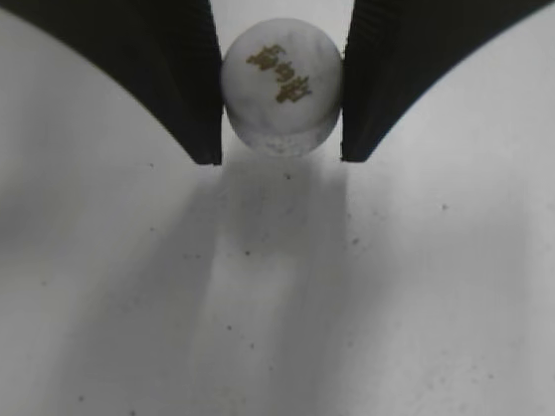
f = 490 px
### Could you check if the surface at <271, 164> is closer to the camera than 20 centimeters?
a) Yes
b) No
a

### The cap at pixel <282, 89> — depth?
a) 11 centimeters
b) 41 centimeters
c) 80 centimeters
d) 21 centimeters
a

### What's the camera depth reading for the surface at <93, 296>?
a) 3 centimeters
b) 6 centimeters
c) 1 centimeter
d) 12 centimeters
d

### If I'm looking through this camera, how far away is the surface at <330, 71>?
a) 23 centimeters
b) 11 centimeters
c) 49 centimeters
b

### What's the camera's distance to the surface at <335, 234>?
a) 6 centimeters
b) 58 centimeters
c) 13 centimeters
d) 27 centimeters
c

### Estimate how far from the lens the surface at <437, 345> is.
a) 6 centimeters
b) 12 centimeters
b

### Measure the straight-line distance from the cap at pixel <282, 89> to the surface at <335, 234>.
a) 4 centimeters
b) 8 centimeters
a

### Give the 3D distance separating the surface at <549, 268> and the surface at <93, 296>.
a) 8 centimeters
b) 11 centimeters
b

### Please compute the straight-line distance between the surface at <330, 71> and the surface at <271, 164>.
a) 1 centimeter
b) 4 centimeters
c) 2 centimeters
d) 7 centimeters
b

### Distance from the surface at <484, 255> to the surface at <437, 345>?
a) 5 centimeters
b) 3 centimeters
b

